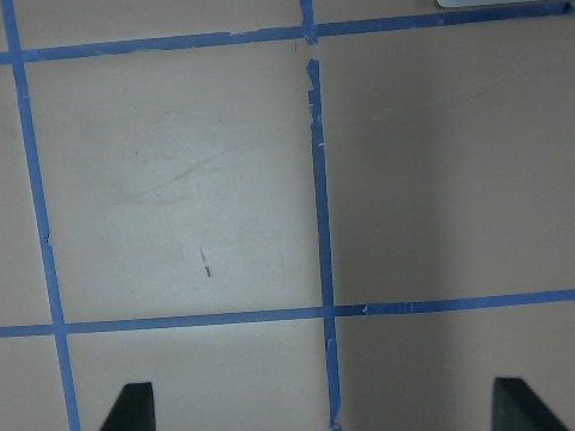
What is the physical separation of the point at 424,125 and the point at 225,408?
0.310 metres

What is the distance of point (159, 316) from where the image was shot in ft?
1.626

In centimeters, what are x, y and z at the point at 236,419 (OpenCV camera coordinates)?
(-4.8, 18.8, 51.9)

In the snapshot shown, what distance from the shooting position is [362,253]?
1.574 ft

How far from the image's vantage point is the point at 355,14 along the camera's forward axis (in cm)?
43.3

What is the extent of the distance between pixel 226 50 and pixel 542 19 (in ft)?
0.819

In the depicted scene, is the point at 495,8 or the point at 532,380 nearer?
the point at 495,8

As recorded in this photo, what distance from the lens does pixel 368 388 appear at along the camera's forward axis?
0.509 m

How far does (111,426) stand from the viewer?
0.122 m

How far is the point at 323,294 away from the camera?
489mm

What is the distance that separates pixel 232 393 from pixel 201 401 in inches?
1.19

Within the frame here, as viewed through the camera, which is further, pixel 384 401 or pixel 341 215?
pixel 384 401

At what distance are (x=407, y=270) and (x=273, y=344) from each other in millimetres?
136

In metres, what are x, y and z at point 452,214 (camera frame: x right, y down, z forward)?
(0.139, -0.001, 0.471)

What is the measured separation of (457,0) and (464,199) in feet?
0.525

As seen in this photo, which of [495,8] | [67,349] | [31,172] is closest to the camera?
[495,8]

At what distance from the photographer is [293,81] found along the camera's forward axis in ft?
1.464

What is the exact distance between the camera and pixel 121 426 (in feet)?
0.402

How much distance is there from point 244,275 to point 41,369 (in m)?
0.209

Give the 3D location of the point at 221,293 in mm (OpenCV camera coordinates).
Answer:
(-58, 68, 490)

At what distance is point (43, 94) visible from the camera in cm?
45.0

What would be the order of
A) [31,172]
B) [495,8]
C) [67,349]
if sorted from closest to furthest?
[495,8] → [31,172] → [67,349]
